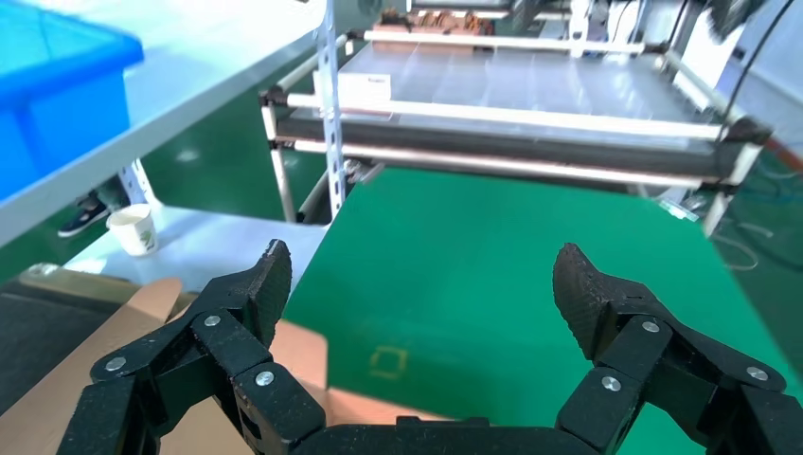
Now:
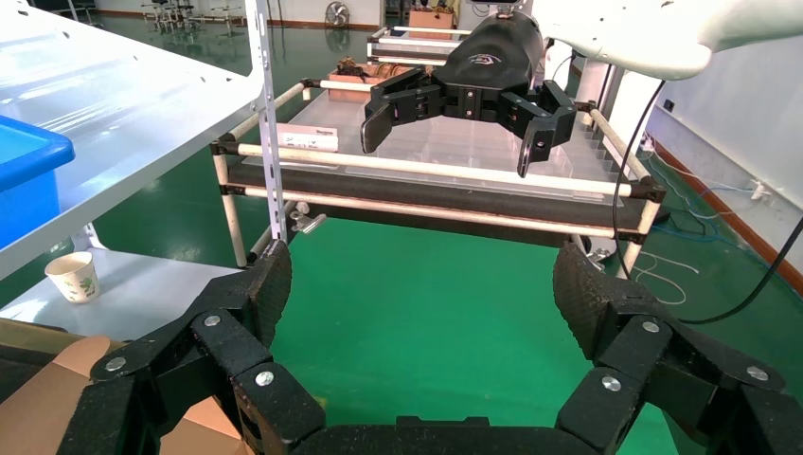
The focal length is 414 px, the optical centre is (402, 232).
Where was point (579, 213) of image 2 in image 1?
[660, 161]
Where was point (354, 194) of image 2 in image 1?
[410, 145]
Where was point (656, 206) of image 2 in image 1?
[757, 150]
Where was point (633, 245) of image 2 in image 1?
[722, 196]
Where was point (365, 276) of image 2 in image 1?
[433, 225]
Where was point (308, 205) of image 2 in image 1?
[359, 160]
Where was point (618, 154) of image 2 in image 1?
[703, 95]
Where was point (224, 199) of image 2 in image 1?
[273, 154]
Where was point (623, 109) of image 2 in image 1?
[701, 49]
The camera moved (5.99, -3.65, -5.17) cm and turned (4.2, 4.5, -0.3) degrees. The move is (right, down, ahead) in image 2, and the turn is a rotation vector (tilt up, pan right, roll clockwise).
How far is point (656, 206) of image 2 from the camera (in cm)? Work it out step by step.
In image 1: (757, 150)
Lens distortion: small
Without the rotation = (757, 150) rotated by (-4.2, -4.5, 0.3) degrees = (701, 187)
Disparity in x = 701 − 656 = 45 px
Pixels from centre = 701 − 402 = 299 px
Depth = (focal length × move right − pixels from centre × move ahead) / disparity = (414 × 5.99 − 299 × (-5.17)) / 45 = (2479.86 − (-1545.83)) / 45 = 4025.69 / 45 = 89.5 cm
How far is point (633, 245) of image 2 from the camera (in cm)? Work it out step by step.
In image 1: (722, 196)
Lens distortion: small
Without the rotation = (722, 196) rotated by (-4.2, -4.5, 0.3) degrees = (672, 229)
Disparity in x = 672 − 633 = 39 px
Pixels from centre = 672 − 402 = 270 px
Depth = (focal length × move right − pixels from centre × move ahead) / disparity = (414 × 5.99 − 270 × (-5.17)) / 39 = (2479.86 − (-1395.9)) / 39 = 3875.76 / 39 = 99.4 cm
